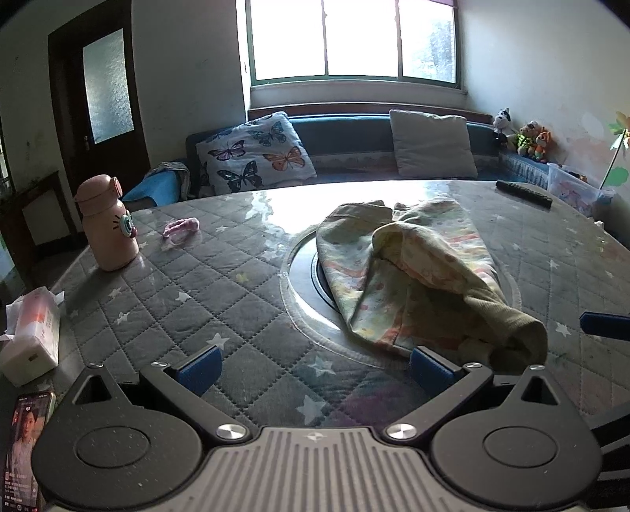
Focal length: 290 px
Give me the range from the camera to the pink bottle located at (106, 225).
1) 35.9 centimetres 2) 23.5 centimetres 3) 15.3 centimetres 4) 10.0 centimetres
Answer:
1
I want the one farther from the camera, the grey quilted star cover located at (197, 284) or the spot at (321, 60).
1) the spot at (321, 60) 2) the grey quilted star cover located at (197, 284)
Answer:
1
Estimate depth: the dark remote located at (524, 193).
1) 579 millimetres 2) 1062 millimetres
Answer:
1
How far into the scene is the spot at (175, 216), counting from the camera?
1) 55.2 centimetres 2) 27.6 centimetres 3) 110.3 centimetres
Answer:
1
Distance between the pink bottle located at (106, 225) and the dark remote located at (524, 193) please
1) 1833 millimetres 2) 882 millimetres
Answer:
2
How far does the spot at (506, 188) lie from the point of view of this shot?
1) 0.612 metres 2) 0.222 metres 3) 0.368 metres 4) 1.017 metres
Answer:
1
